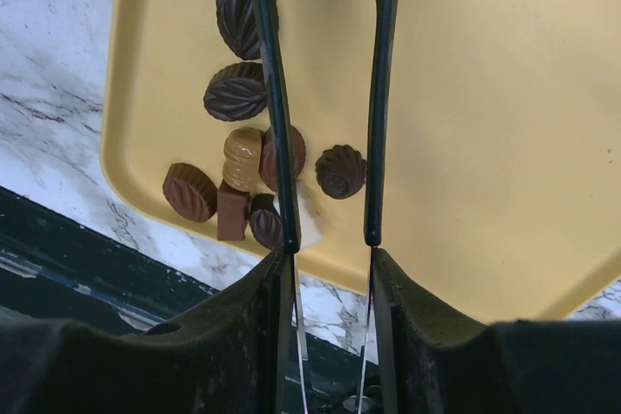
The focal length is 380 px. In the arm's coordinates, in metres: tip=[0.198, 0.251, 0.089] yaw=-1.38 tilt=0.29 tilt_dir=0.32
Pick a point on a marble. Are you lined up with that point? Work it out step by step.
Marble: at (42, 34)
Spot straight below the gripper: (340, 180)
Gap right in the image ~ -0.141 m
Gap up in the image ~ 0.070 m
Image right, in the arm's axes = (cos(yaw), sin(yaw)) = (cos(-1.38), sin(-1.38)) = (0.190, -0.982)
Image up, in the arm's axes = (-sin(yaw), cos(yaw)) = (0.982, 0.190)
Move = gap right * image right + gap up * image up = -0.141 * (0.190, -0.982) + 0.070 * (0.982, 0.190) = (0.042, 0.152) m
Goal = tip + move = (0.198, 0.251) + (0.042, 0.152) = (0.240, 0.403) m
Distance to move = sqrt(0.042**2 + 0.152**2) = 0.158 m
Lined up (within 0.02 m)? 0.158 >= 0.02, so no
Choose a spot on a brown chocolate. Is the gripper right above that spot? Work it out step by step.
Brown chocolate: at (242, 148)
Spot straight below the gripper: (340, 180)
Gap right in the image ~ -0.048 m
Gap up in the image ~ 0.019 m
Image right, in the arm's axes = (cos(yaw), sin(yaw)) = (cos(-1.38), sin(-1.38)) = (0.190, -0.982)
Image up, in the arm's axes = (-sin(yaw), cos(yaw)) = (0.982, 0.190)
Move = gap right * image right + gap up * image up = -0.048 * (0.190, -0.982) + 0.019 * (0.982, 0.190) = (0.010, 0.051) m
Goal = tip + move = (0.198, 0.251) + (0.010, 0.051) = (0.208, 0.302) m
Distance to move = sqrt(0.010**2 + 0.051**2) = 0.052 m
Lined up (within 0.02 m)? 0.052 >= 0.02, so no
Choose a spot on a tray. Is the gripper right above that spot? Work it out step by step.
Tray: at (550, 137)
Spot straight below the gripper: (340, 180)
Gap right in the image ~ 0.109 m
Gap up in the image ~ 0.019 m
Image right, in the arm's axes = (cos(yaw), sin(yaw)) = (cos(-1.38), sin(-1.38)) = (0.190, -0.982)
Image up, in the arm's axes = (-sin(yaw), cos(yaw)) = (0.982, 0.190)
Move = gap right * image right + gap up * image up = 0.109 * (0.190, -0.982) + 0.019 * (0.982, 0.190) = (0.039, -0.103) m
Goal = tip + move = (0.198, 0.251) + (0.039, -0.103) = (0.237, 0.148) m
Distance to move = sqrt(0.039**2 + (-0.103)**2) = 0.110 m
Lined up (within 0.02 m)? 0.110 >= 0.02, so no
